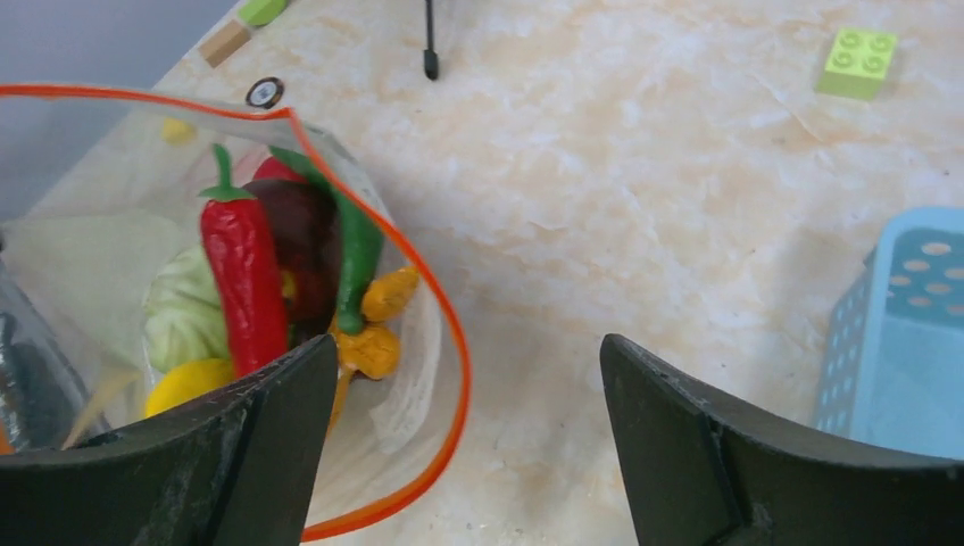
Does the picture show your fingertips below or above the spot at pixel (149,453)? The fingertips appear above the spot at pixel (149,453) in the picture.
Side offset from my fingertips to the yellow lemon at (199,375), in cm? 13.8 centimetres left or so.
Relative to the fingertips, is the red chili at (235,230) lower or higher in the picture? The red chili at (235,230) is higher in the picture.
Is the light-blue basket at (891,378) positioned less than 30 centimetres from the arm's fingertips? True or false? True
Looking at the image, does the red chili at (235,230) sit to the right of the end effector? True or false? False
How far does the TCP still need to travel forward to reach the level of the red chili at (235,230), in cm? That'd be 5.7 centimetres.
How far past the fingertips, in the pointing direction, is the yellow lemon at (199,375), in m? About 0.040 metres, forward only.
